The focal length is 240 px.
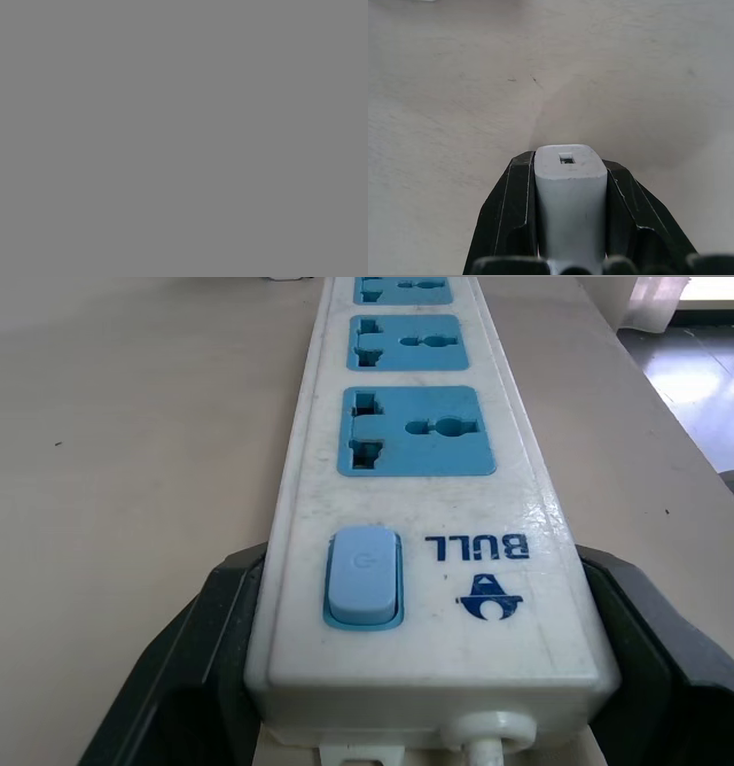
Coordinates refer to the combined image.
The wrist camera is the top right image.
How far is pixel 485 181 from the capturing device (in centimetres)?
10.4

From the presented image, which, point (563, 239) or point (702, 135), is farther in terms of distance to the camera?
point (702, 135)

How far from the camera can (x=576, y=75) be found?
90mm

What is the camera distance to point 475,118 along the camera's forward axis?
0.095 m

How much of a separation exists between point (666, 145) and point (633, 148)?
0.54 inches

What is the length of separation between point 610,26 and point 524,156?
0.055m

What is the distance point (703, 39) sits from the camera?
89 mm

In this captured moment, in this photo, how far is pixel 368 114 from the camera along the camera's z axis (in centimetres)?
9.3

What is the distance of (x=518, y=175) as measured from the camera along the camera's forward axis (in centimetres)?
7.5

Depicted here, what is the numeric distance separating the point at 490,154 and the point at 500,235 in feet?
0.156

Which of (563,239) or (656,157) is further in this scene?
(656,157)

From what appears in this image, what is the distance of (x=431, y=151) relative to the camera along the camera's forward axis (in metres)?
0.099

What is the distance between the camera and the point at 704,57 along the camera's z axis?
0.298 feet

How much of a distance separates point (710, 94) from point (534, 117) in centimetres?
7.0

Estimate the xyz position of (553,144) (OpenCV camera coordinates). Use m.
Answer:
(0.001, 0.003, 0.097)

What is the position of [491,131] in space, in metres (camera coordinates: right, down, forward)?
(-0.024, -0.002, 0.096)
